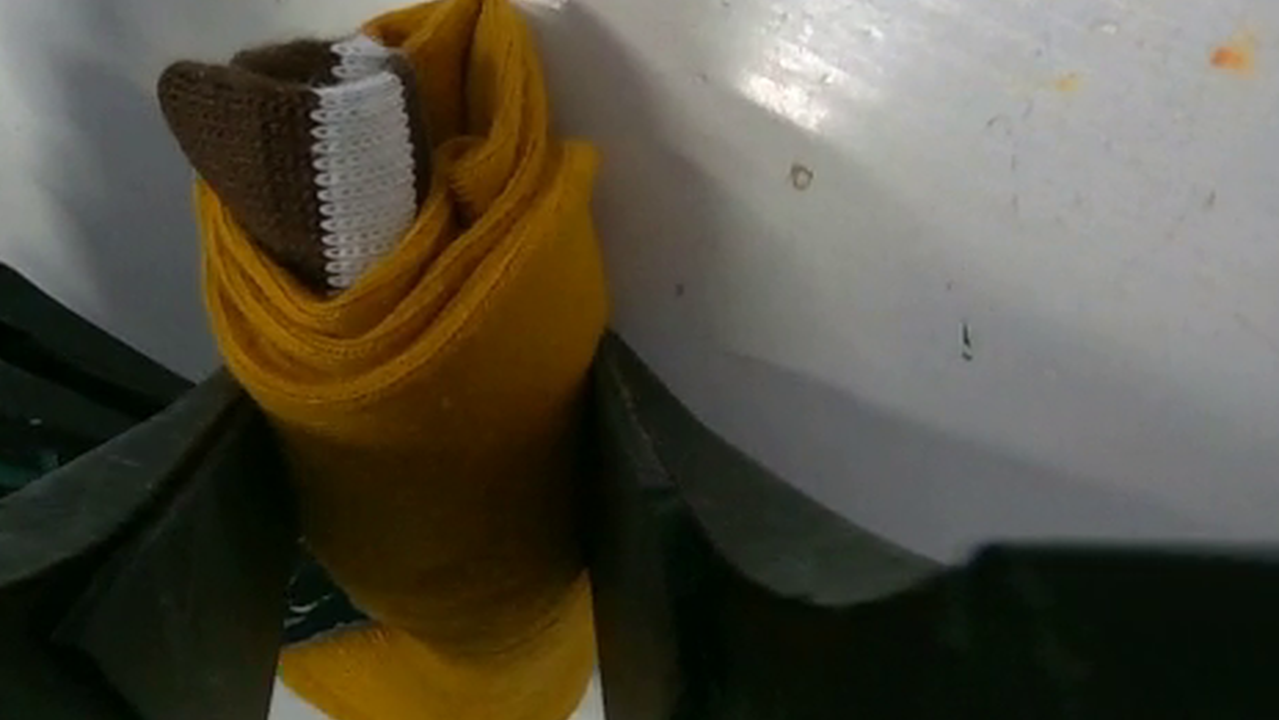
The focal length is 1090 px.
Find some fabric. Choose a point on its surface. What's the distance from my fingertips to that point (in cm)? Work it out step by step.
Where the fingertips would meet: at (443, 352), depth ~ 14.9 cm
Fabric: at (420, 390), depth ~ 11.3 cm
Ahead = object depth - fingertip depth = 11.3 - 14.9 = -3.6 cm
Right of the fingertips ~ -0.1 cm
Down from the fingertips ~ -0.1 cm
Straight-line distance = sqrt(ahead**2 + right**2 + down**2) = sqrt((-3.6)**2 + (-0.1)**2 + (-0.1)**2) = 3.6 cm
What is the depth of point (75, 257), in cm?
22.8
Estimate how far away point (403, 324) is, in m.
0.113
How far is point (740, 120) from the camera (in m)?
0.129
